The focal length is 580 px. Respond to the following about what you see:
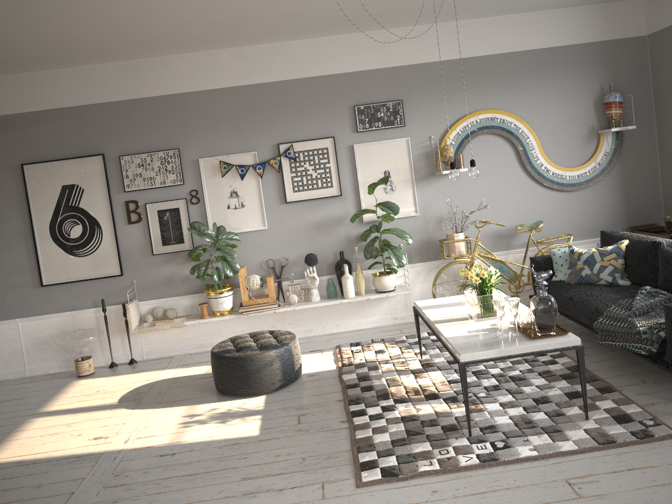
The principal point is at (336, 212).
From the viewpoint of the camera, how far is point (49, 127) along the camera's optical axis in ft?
18.9

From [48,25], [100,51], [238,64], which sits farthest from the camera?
[238,64]

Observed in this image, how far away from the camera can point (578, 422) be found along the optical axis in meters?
3.36

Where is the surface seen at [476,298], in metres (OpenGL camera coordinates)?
(0.95, -0.58, -3.91)

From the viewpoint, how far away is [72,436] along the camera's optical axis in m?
4.17

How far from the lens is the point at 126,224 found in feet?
19.2

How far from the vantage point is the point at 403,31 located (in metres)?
5.87

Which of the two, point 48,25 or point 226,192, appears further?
point 226,192

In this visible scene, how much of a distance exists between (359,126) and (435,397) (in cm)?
290

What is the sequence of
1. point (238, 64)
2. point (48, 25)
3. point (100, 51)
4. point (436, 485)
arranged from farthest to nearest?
point (238, 64), point (100, 51), point (48, 25), point (436, 485)

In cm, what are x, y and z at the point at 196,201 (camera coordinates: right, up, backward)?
(-141, 11, -587)

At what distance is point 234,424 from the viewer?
13.2 feet

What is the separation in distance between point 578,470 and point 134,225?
4.54 metres

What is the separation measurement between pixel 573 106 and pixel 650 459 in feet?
13.0

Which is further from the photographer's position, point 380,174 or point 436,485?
point 380,174

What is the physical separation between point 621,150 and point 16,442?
19.9 feet

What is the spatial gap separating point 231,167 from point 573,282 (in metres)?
3.37

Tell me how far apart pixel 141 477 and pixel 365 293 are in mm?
2912

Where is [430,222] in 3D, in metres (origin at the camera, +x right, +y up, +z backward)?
(0.97, -0.11, -6.01)

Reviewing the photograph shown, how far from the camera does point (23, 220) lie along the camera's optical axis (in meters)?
5.80

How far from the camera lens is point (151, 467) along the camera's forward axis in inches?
139

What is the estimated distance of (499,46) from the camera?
5.93 metres
